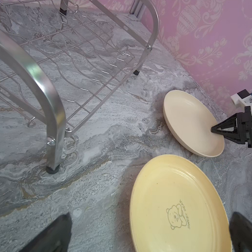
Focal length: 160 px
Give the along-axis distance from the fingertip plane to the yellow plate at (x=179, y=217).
About 12.6 cm.
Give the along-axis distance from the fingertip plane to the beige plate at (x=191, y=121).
About 35.4 cm.
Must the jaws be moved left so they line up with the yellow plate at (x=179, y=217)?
No.
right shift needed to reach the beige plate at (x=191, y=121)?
Yes.
